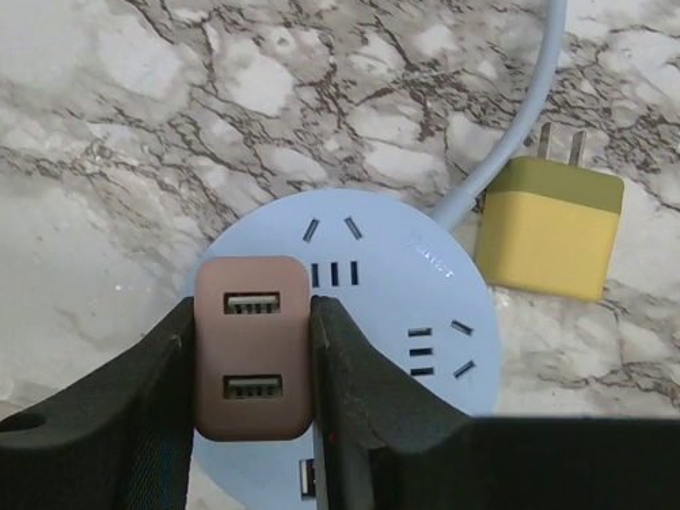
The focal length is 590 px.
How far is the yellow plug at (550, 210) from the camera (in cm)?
19.8
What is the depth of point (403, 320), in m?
0.189
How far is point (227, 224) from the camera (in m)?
0.211
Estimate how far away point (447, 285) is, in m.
0.190
